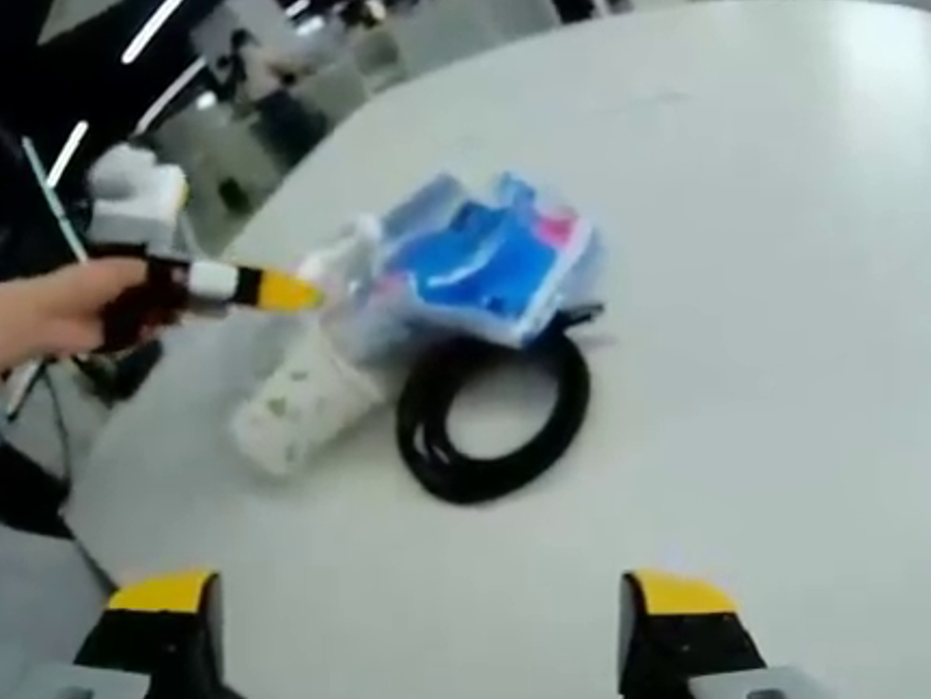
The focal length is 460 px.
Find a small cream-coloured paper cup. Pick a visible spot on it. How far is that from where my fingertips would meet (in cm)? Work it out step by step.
Where the fingertips would meet: at (449, 557), depth ~ 12.8 cm
Small cream-coloured paper cup: at (315, 393), depth ~ 24.6 cm
Ahead = object depth - fingertip depth = 24.6 - 12.8 = 11.8 cm
Right of the fingertips ~ -6.4 cm
Down from the fingertips ~ -4.3 cm
Total distance = sqrt(ahead**2 + right**2 + down**2) = sqrt(11.8**2 + (-6.4)**2 + (-4.3)**2) = 14.1 cm
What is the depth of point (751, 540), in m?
0.13
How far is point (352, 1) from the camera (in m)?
2.66
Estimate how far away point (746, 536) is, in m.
0.13
